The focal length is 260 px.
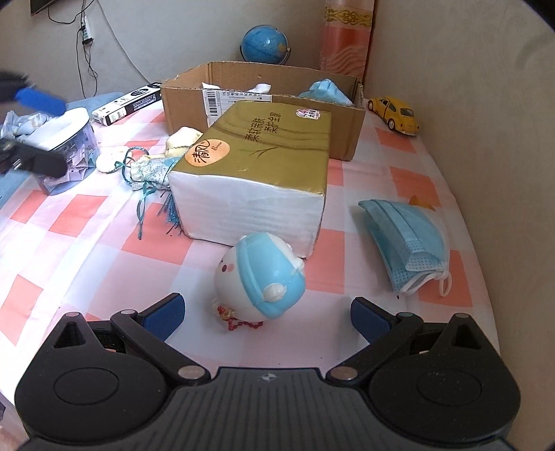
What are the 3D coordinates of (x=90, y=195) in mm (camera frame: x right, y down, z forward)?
(-191, -45, 224)

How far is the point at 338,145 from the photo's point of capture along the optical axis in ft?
0.82

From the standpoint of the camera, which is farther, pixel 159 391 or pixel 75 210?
pixel 75 210

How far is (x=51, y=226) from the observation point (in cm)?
19.4

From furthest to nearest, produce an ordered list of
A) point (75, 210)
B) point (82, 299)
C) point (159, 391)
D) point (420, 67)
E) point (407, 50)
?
point (407, 50) → point (420, 67) → point (75, 210) → point (82, 299) → point (159, 391)

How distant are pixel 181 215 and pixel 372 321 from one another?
5.36 inches

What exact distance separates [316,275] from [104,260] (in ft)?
0.53

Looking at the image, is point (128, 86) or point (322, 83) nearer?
point (322, 83)

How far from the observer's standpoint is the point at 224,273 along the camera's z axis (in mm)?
126

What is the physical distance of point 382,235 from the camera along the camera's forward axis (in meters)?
0.17

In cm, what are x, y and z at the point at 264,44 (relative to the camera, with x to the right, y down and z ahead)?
(-2.1, -78.4, 83.0)

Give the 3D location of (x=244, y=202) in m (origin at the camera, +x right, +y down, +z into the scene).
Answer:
(-0.015, -0.021, 0.150)

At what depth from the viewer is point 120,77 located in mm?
1129

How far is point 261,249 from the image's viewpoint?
0.416 ft

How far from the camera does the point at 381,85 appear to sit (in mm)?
551

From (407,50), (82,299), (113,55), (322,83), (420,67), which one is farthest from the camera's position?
(113,55)

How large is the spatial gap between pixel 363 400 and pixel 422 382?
0.02 metres

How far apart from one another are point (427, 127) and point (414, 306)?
12.10 inches

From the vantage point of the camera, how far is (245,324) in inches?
5.75

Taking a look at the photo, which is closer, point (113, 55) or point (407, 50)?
point (407, 50)

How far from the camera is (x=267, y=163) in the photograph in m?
0.15

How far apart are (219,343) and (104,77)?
174.0 cm

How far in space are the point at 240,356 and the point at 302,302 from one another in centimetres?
5.1
